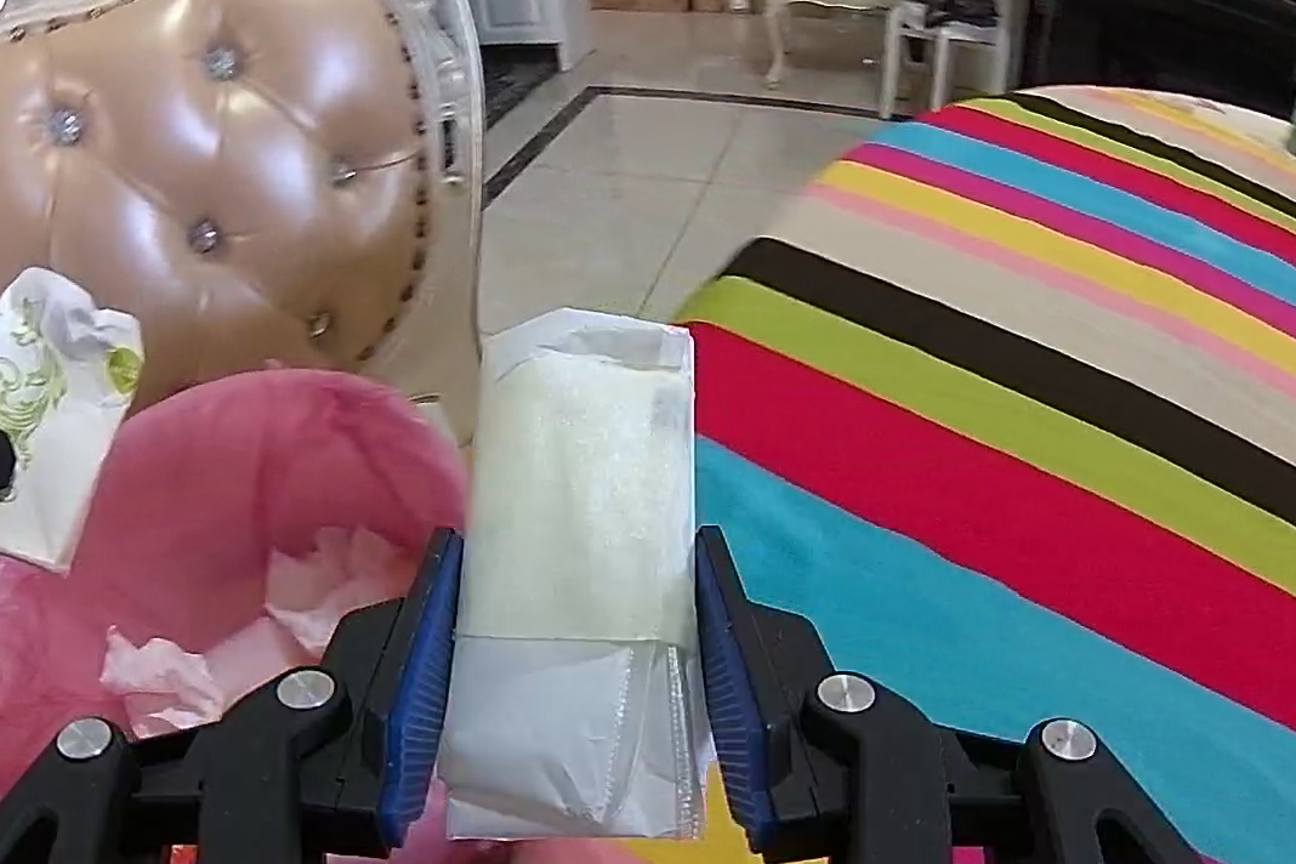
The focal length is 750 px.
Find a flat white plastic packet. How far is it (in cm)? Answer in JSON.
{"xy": [578, 515], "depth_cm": 11.5}
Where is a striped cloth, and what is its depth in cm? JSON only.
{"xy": [1117, 515], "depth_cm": 25.2}
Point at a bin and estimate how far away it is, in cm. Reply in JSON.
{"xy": [282, 465], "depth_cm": 34.8}
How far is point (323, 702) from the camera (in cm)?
7.4
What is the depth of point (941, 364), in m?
0.335
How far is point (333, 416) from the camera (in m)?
0.320
